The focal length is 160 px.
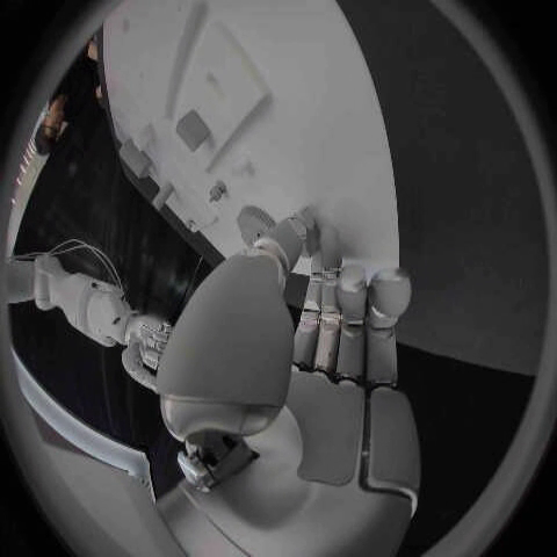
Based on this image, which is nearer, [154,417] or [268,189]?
[268,189]

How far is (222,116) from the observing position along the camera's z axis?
8.3cm

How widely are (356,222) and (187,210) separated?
28.2 centimetres

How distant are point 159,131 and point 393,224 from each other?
25.4 centimetres

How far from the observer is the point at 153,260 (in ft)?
3.29

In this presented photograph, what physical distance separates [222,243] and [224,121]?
248 millimetres

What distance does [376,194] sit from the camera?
0.271 feet

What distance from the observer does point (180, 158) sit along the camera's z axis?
0.15 m

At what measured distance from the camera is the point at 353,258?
0.461 feet

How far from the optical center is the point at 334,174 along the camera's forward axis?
0.295 feet

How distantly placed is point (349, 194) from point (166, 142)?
8.35 inches

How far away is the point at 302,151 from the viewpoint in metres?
0.09

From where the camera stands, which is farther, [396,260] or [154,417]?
[154,417]

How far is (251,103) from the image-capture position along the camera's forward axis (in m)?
0.07

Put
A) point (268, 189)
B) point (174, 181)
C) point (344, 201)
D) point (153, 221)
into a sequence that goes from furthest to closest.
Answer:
point (153, 221) > point (174, 181) > point (268, 189) > point (344, 201)

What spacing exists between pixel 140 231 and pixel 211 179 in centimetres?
122.7

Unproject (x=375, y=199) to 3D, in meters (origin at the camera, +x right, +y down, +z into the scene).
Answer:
(0.061, -0.041, 0.085)

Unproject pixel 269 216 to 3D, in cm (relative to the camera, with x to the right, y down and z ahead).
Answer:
(-1.1, -5.3, 16.2)

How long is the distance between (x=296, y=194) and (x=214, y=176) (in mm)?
101

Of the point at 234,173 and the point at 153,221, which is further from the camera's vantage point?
the point at 153,221

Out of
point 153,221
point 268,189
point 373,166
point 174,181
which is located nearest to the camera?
point 373,166

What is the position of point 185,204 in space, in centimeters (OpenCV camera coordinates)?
(-17.0, -10.7, 24.1)

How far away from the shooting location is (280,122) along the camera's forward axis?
79mm
